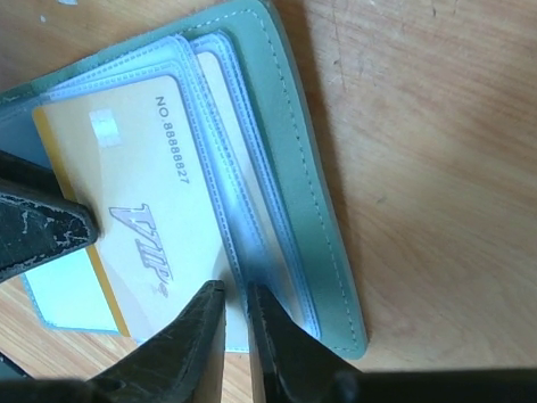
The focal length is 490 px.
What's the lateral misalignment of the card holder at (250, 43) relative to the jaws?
0.1 in to the right
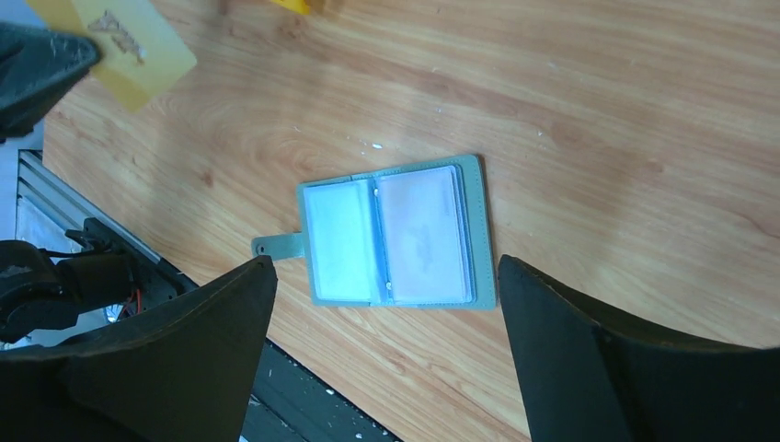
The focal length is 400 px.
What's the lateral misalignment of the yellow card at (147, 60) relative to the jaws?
5.6 in to the left
